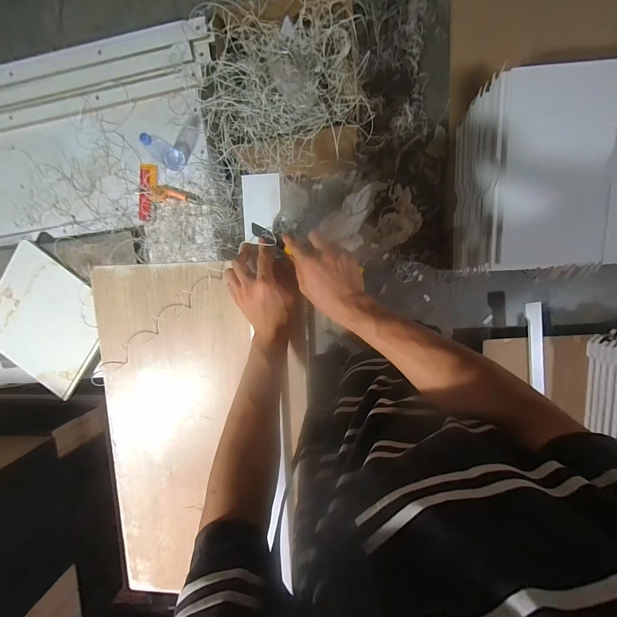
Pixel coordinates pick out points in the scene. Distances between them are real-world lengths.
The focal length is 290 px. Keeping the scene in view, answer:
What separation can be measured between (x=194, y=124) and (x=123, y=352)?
868 mm

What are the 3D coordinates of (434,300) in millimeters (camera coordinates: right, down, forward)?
(582, -37, 1343)

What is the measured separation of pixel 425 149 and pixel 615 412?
1.262m

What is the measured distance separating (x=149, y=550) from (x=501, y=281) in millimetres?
1465

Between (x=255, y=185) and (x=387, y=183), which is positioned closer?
(x=255, y=185)

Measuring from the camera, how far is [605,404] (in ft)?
3.648

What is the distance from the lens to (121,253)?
3.490ft

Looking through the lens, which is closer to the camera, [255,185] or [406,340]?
[406,340]

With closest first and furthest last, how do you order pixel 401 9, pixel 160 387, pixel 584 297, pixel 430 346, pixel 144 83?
1. pixel 430 346
2. pixel 160 387
3. pixel 144 83
4. pixel 401 9
5. pixel 584 297

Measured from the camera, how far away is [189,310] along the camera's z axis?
0.517 meters

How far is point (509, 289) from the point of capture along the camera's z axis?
1.266 meters

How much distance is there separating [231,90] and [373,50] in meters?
0.639

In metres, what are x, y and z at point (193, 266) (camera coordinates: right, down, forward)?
(-0.201, -0.073, 0.507)

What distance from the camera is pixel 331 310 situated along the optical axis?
40.5 centimetres

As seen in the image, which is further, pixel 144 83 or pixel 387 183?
pixel 387 183

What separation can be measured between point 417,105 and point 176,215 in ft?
3.494

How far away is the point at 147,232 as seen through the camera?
3.548 ft

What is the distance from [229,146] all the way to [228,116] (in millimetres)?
84

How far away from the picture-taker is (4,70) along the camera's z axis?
0.984m

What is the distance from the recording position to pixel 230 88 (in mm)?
929

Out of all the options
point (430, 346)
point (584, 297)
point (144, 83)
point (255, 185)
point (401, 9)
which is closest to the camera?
point (430, 346)

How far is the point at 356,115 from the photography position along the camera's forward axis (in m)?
0.919

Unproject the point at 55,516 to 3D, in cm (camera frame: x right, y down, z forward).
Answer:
(-103.8, 85.4, 118.9)
